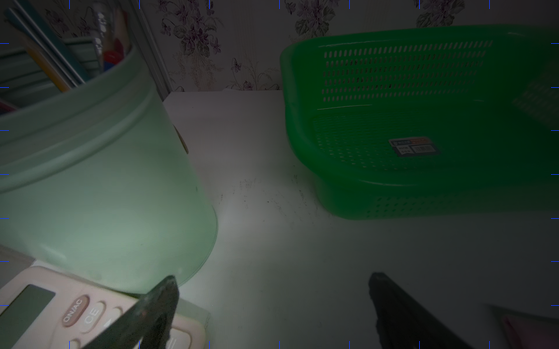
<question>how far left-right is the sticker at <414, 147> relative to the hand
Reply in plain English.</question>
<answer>About 18.8 centimeters right.</answer>
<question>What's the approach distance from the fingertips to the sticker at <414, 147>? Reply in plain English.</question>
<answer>18.8 centimeters forward.</answer>
